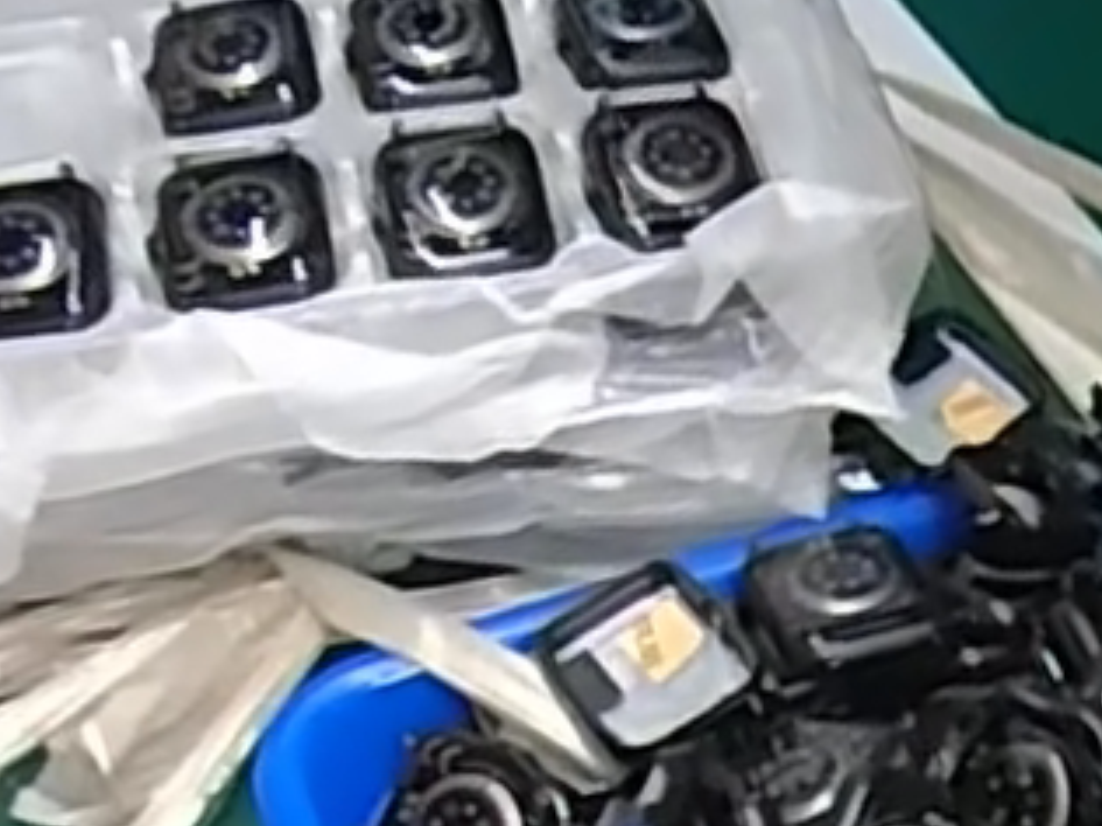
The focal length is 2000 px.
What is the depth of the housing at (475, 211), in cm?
45.3
